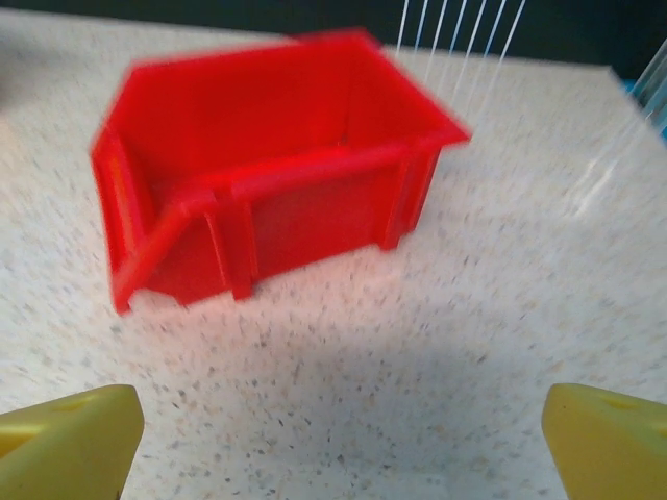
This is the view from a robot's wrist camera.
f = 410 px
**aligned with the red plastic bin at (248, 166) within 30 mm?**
no

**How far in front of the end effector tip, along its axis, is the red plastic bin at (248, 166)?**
21.7 cm

